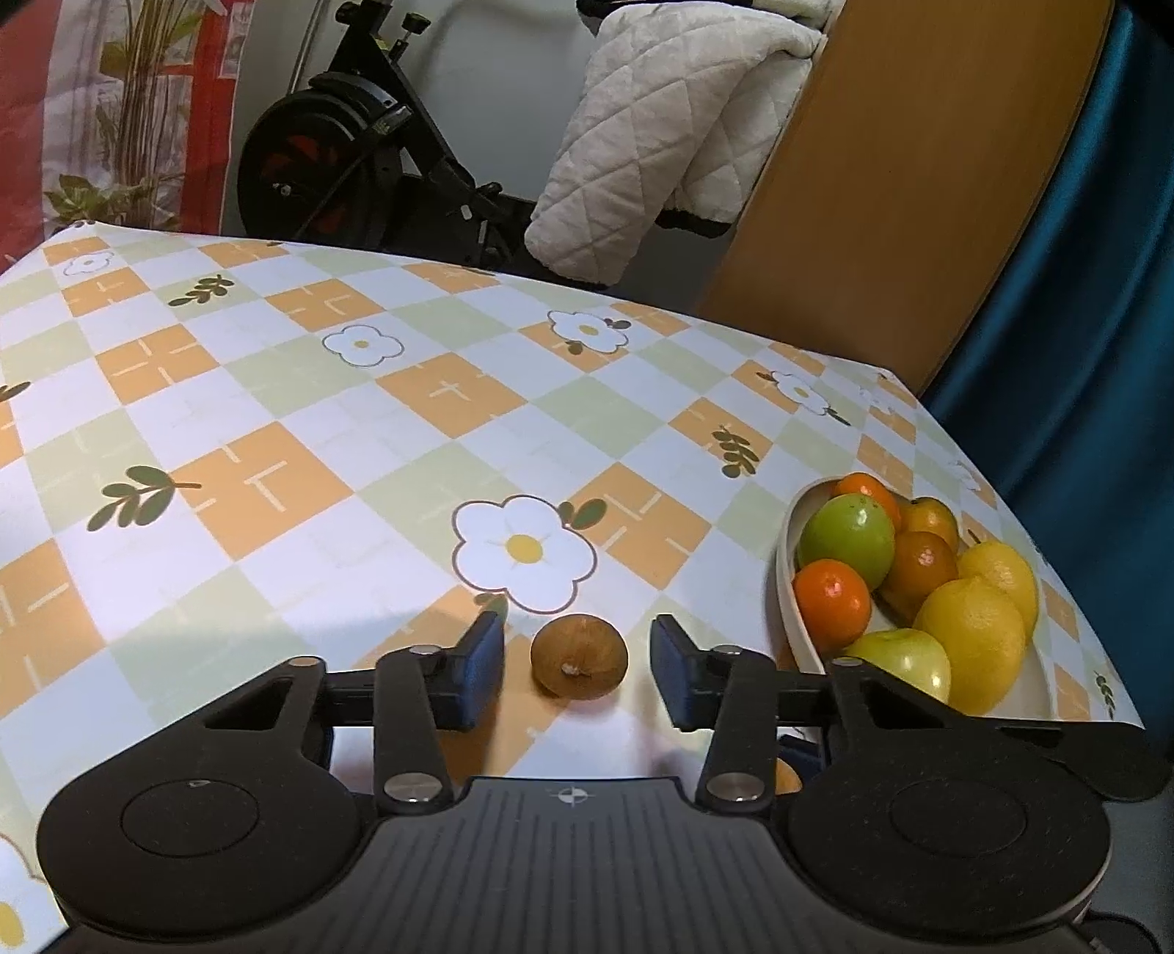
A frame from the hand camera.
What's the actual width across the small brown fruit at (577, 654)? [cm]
roughly 2.8 cm
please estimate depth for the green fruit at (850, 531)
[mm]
The depth is 209 mm.
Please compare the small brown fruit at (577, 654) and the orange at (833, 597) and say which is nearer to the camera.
Looks like the small brown fruit.
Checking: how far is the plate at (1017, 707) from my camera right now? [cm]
Close to 20.6 cm.
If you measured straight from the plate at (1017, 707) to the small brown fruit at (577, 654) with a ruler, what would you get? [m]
It's about 0.251 m.
